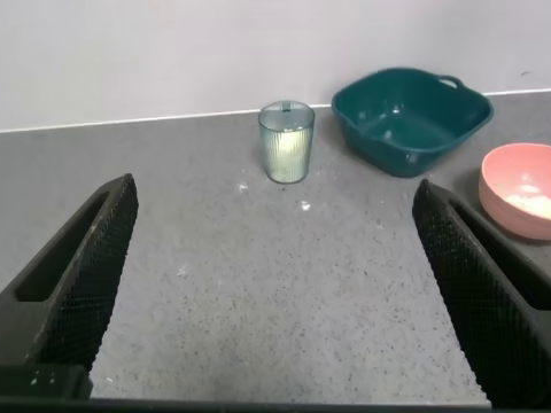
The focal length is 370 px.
Prompt: Next, the distance between the spot at (455, 52) and the spot at (77, 76). In m, please. Reply in plain English.
Response: Estimated: 0.715 metres.

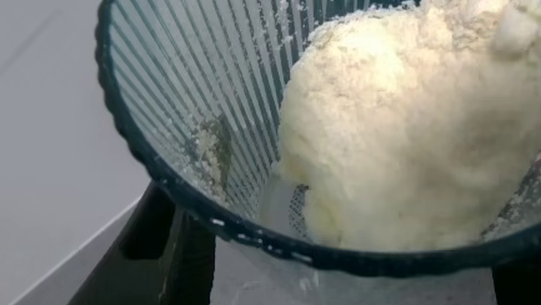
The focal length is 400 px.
Prompt: Next, the distance between the spot at (21, 243) and the spot at (6, 269). In m, please. Reply in plain English.
Response: Estimated: 0.072 metres.

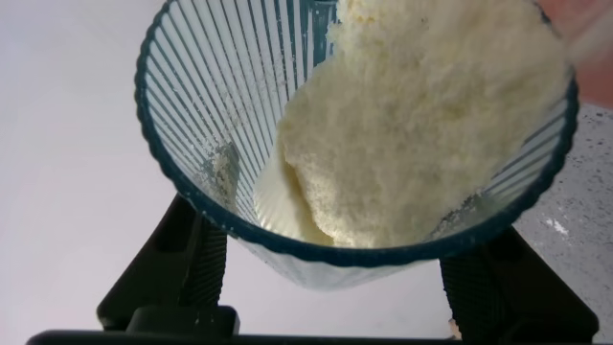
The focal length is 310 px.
Prompt: Next, the distance between the spot at (137, 295) and the spot at (151, 286). In m, please. Reply in plain English.
Response: Estimated: 0.003 metres.

